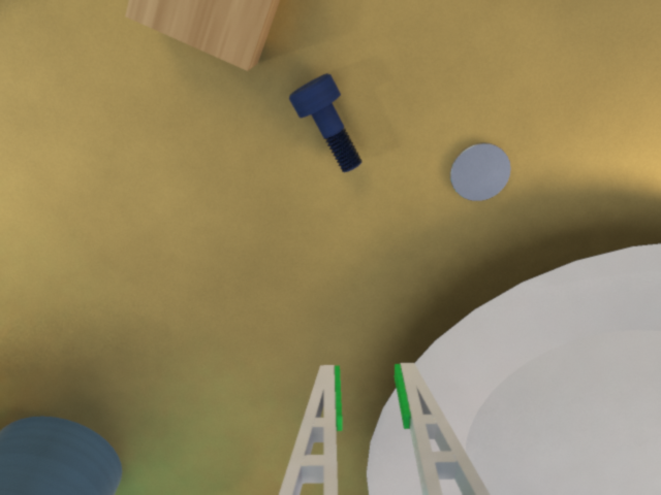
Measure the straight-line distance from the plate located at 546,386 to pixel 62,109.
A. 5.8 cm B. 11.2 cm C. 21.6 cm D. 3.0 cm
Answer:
C
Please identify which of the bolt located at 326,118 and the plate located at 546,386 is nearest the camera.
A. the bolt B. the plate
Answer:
A
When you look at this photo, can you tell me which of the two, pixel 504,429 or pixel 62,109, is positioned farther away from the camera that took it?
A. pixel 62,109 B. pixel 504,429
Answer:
B
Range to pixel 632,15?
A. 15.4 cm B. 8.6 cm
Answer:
A
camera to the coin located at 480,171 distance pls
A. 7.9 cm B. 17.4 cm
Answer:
B
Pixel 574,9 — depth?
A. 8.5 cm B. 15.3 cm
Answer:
B
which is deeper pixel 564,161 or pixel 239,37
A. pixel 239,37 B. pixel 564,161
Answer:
B
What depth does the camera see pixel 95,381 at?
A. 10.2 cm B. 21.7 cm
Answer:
B
